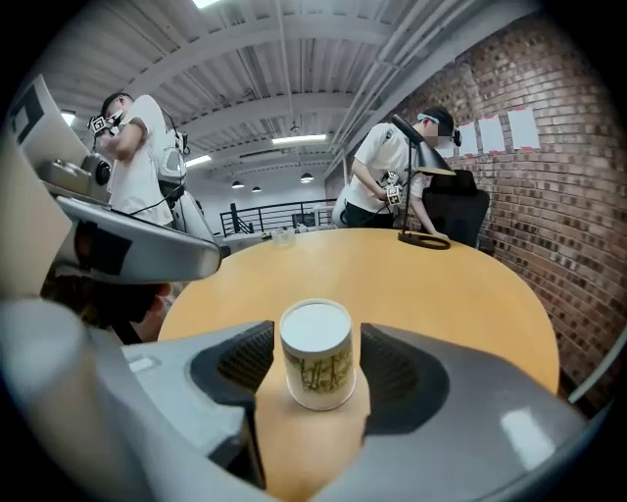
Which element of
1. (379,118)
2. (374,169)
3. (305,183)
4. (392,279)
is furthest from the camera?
(305,183)

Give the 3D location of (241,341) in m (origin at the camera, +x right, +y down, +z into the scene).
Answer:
(-0.038, 0.048, 0.065)

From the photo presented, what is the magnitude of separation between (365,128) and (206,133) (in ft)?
11.628

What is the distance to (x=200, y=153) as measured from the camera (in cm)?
319.1

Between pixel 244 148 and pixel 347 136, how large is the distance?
2.928 m

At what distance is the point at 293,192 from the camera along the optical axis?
5.137m

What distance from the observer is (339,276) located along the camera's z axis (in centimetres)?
36.3

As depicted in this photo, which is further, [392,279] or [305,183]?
[305,183]

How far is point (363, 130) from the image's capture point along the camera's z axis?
2929mm

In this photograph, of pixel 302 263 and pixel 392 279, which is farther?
pixel 302 263

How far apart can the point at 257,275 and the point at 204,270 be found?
34.7 centimetres

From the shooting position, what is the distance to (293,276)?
0.381 m

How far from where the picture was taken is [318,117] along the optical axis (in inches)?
111.41

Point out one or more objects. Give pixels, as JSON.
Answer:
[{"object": "paper cup", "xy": [316, 354]}]

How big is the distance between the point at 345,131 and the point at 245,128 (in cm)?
249.8

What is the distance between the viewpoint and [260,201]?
4974 millimetres

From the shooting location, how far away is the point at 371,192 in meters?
0.974

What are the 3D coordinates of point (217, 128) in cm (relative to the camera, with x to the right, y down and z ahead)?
(-195.6, -242.5, 214.0)
